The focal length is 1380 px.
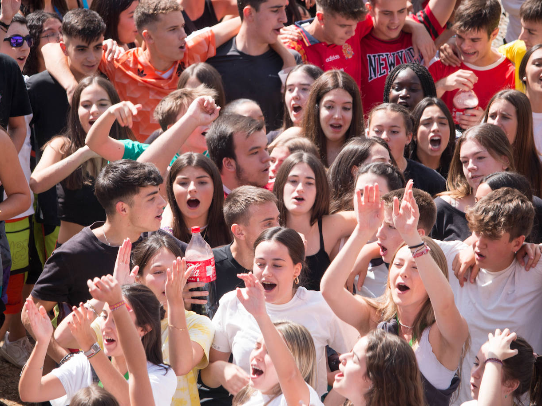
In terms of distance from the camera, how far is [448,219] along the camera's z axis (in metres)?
8.48

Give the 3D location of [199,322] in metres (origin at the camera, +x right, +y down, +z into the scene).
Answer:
(-0.36, 0.59, 6.85)

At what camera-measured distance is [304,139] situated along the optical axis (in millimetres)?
9642

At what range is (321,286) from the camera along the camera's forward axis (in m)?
6.57

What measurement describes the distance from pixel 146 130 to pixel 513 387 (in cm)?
570

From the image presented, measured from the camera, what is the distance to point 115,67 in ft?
36.2

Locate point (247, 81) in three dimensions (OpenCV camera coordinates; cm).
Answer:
(-20, -103, 1170)

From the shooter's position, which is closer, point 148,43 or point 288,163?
point 288,163

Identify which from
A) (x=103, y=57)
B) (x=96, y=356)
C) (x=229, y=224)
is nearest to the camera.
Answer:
(x=96, y=356)

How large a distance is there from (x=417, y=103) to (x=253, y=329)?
15.1 ft

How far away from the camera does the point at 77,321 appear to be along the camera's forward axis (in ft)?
17.9

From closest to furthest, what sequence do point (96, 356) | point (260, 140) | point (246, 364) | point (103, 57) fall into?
point (96, 356) < point (246, 364) < point (260, 140) < point (103, 57)

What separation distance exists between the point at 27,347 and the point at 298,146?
249cm

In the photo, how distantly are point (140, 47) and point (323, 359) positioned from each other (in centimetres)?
528

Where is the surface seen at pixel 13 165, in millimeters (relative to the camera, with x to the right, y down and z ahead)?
(-1542, -222, 8240)

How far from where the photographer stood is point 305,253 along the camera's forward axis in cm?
740

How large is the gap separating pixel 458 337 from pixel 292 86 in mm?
4992

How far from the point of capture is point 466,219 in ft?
25.7

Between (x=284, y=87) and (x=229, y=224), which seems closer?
(x=229, y=224)

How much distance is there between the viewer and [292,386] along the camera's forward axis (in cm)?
559

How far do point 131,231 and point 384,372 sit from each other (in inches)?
96.7

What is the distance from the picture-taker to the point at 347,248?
6.44 meters

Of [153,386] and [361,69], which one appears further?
[361,69]
